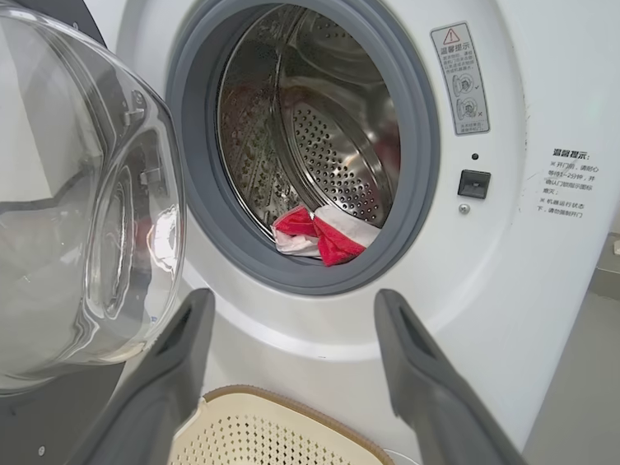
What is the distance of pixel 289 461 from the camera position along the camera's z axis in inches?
22.15

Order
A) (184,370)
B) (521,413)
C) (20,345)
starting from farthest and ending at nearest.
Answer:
1. (521,413)
2. (20,345)
3. (184,370)

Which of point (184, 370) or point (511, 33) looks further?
point (511, 33)

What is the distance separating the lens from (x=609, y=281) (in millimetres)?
1036

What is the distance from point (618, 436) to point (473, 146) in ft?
2.147

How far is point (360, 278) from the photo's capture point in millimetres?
436

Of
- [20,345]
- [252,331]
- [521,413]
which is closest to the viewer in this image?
[20,345]

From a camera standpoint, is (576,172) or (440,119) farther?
(440,119)

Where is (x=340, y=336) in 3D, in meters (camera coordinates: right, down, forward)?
(0.035, 0.125, 0.482)

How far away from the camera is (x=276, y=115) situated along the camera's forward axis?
33.78 inches

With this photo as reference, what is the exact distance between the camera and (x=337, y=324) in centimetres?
48.0

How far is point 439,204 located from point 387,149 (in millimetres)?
410

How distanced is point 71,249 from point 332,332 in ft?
1.004

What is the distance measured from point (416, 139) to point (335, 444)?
393 mm

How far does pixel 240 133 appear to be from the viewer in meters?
0.771

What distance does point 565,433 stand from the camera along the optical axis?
0.673 m

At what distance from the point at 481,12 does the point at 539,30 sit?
0.146 ft

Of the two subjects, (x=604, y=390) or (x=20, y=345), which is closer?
(x=20, y=345)

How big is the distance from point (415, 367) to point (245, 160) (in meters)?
0.730

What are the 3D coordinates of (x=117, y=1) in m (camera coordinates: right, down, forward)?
(-0.219, -0.262, 0.457)

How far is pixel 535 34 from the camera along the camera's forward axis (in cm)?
28.0

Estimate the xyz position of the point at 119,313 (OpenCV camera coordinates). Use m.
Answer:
(-0.162, 0.069, 0.326)

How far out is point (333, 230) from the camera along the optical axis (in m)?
0.519
